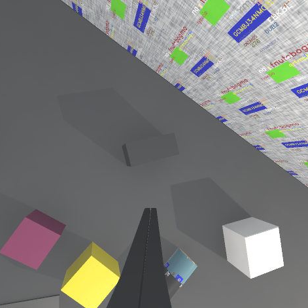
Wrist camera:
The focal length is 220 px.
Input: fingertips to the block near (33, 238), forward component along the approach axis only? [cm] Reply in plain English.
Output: Measured along the approach axis, the fingertips are short of the block near (33, 238) by 5.7 cm.
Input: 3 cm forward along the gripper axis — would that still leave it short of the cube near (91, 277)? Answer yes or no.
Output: Yes.
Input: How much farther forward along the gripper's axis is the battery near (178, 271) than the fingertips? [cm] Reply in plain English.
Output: Measured along the approach axis, the fingertips are short of the battery near (178, 271) by 7.8 cm.
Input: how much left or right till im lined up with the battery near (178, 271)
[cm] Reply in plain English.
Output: Taken left-right from the claw, the battery near (178, 271) is located 2.3 cm right.
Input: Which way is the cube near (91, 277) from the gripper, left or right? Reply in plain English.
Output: The cube near (91, 277) lies to the gripper's left.
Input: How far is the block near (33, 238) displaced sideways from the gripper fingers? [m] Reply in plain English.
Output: Measured left/right from the fingertips, the block near (33, 238) sits 0.123 m left.
